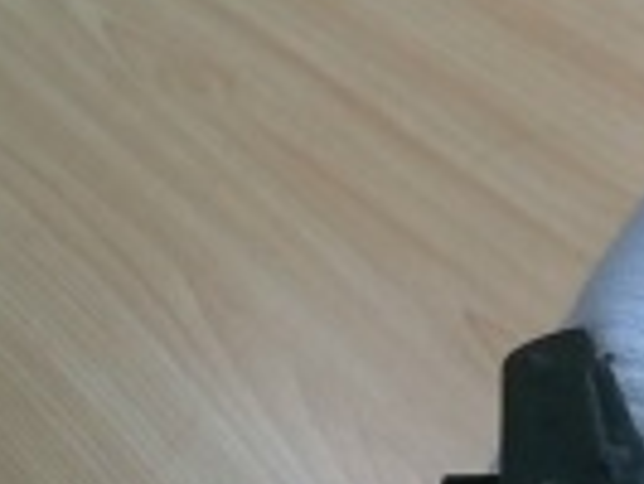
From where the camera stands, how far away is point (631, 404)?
0.10 meters

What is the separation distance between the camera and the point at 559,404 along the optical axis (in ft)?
0.29

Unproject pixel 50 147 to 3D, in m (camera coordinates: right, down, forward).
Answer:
(-0.100, -0.034, 0.439)

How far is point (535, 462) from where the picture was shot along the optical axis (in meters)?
0.08

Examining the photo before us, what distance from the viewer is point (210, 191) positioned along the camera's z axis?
411 millimetres

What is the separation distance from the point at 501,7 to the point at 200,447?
232 mm

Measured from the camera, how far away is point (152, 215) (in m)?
0.41

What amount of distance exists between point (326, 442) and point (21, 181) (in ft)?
0.55

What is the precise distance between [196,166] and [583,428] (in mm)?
346

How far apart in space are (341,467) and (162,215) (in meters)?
0.13

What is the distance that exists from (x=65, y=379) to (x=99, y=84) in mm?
142

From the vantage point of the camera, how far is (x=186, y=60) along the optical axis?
460mm

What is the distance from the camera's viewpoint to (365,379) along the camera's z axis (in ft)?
1.13

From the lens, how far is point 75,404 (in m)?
0.36

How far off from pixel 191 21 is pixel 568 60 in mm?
161

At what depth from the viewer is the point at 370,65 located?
44.5 centimetres

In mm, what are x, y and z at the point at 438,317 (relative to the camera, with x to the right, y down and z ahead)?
(40, 26, 357)

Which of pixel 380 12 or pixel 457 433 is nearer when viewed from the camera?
pixel 457 433

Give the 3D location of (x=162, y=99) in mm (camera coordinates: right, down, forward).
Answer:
(-60, -55, 448)
